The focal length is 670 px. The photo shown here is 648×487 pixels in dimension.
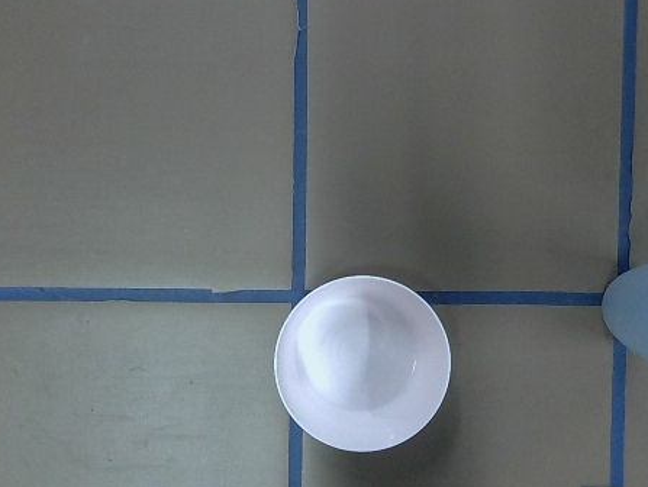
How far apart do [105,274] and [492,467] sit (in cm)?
32.0

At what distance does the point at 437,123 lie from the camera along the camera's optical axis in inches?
19.60

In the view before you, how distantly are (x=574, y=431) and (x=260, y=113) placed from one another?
0.33 meters

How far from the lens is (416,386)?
47.9cm

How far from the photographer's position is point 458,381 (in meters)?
0.50

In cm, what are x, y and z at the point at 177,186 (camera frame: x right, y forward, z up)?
(-10.8, 49.5, 4.2)

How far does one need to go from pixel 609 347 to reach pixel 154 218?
1.147 ft

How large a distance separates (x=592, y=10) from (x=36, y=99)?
41.2 cm

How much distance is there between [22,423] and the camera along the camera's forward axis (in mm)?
491

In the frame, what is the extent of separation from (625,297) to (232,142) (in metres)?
0.29

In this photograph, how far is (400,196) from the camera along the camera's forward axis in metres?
0.50

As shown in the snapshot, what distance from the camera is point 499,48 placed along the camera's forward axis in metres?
0.50

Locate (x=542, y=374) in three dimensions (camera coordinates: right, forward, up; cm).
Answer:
(16.2, 49.7, -9.7)

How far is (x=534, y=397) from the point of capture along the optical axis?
49.7 centimetres

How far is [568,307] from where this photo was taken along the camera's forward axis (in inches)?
19.60

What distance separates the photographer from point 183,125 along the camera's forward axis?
0.49 meters

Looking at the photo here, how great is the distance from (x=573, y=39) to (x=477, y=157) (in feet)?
0.36

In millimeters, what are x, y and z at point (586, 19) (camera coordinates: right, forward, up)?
(192, 500, 164)
